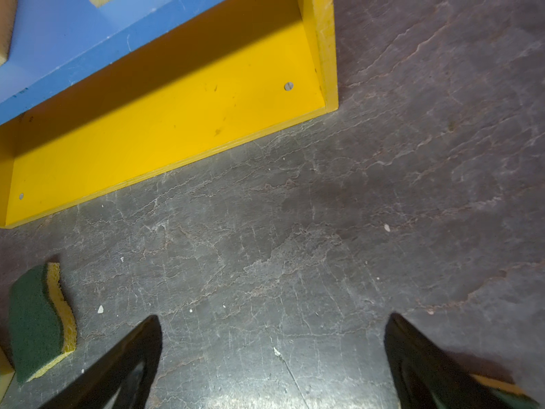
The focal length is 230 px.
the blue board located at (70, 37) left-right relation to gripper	Left.
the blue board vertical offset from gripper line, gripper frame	Up: 11 cm.
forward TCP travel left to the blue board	10 cm.
